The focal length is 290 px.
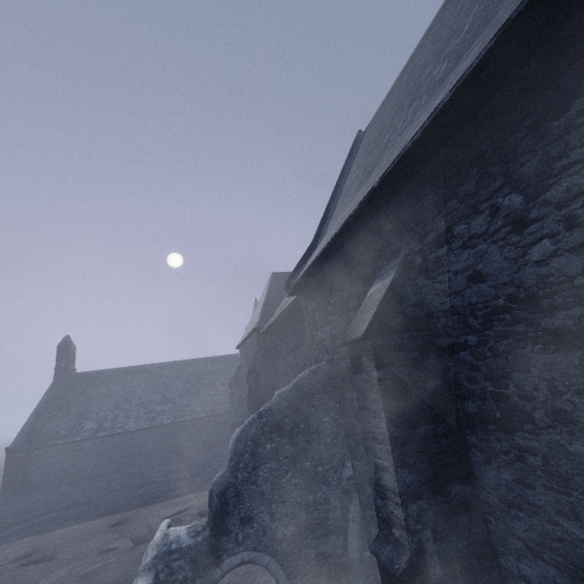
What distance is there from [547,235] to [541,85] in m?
1.37

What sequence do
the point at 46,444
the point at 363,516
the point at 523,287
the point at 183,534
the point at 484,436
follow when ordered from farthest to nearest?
the point at 46,444 > the point at 363,516 > the point at 183,534 > the point at 484,436 > the point at 523,287

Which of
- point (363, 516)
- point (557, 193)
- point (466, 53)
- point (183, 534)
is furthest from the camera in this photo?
point (363, 516)

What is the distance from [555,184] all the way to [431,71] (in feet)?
14.9

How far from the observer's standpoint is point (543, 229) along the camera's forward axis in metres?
2.71

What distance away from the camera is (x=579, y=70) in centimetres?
240

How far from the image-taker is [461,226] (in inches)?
139

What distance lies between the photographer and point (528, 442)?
9.62 ft

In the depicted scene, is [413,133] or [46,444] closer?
[413,133]

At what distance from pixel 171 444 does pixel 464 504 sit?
27748mm

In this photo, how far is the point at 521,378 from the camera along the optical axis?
296 centimetres

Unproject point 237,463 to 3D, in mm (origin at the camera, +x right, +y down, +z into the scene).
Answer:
(-1114, 3511, 5992)

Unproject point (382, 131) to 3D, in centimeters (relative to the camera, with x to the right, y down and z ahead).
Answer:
(239, -421, 768)

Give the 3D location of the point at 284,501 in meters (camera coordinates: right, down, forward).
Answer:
(-0.16, 4.26, 5.94)

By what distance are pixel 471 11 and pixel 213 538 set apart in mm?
10429

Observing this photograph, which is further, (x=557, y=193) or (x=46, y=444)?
(x=46, y=444)

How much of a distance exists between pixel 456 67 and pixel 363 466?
22.9 feet

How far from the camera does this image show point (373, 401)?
147 inches

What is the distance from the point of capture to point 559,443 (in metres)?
2.68

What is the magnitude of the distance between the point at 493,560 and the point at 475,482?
0.81 m

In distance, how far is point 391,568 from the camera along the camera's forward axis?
125 inches

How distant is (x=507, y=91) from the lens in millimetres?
2938

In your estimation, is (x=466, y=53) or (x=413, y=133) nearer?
(x=413, y=133)
